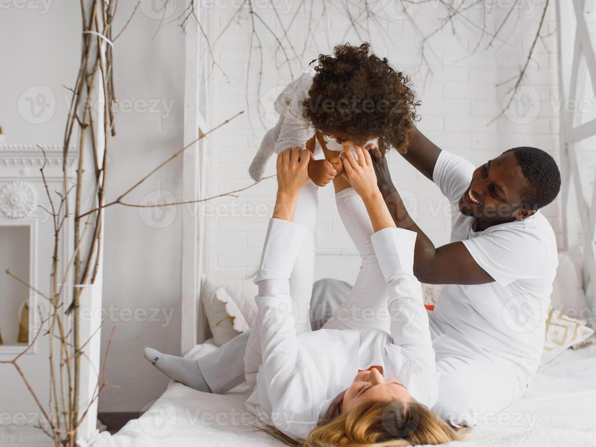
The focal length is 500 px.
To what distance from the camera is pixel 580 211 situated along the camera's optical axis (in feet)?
8.10

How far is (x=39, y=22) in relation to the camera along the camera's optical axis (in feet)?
7.34

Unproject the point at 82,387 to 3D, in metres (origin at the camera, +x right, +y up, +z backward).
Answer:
(-0.50, -0.38, -1.18)

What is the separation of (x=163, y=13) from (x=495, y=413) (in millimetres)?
2033

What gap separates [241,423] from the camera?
51.1 inches

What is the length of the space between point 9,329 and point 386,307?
1.66 metres

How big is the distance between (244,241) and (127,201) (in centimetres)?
63

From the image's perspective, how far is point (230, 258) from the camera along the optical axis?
2.64 m

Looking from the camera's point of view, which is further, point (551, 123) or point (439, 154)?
point (551, 123)

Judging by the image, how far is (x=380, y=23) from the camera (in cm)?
270

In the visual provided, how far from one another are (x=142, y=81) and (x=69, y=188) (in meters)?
0.67

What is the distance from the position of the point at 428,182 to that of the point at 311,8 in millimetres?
1098

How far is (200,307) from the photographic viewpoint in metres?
2.32

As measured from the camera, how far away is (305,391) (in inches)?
45.6

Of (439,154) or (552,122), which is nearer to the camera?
(439,154)

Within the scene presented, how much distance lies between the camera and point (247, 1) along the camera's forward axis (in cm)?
264

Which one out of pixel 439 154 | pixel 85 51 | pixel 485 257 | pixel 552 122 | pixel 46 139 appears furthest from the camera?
pixel 552 122

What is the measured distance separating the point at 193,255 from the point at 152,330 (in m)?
0.40

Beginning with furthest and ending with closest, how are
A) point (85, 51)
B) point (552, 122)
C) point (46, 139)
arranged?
point (552, 122)
point (46, 139)
point (85, 51)

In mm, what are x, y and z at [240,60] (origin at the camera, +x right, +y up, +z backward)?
(-299, 857, -2660)

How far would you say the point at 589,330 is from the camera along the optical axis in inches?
85.7

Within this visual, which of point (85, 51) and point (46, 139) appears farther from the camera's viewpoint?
point (46, 139)

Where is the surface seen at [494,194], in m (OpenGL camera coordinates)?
(0.56, 0.08, -1.42)
